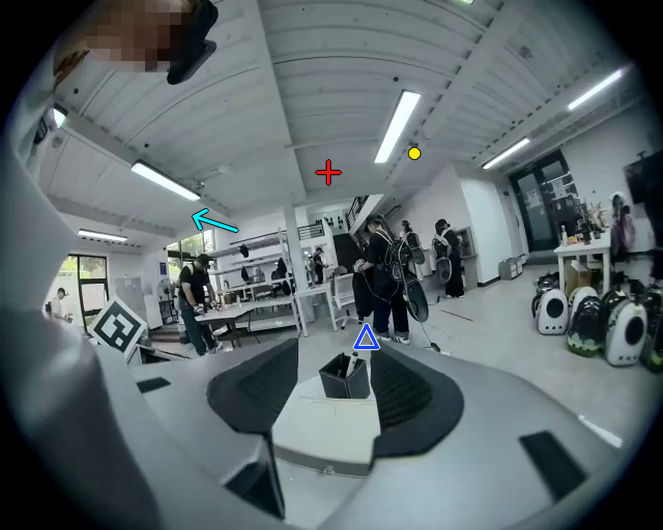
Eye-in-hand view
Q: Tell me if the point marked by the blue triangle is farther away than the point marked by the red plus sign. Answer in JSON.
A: {"answer": false}
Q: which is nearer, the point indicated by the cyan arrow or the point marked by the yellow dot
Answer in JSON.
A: {"answer": "point marked by the yellow dot"}
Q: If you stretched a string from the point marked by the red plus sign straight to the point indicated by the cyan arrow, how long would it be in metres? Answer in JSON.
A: {"answer_m": 3.19}
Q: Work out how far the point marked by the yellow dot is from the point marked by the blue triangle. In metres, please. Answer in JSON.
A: {"answer_m": 3.12}
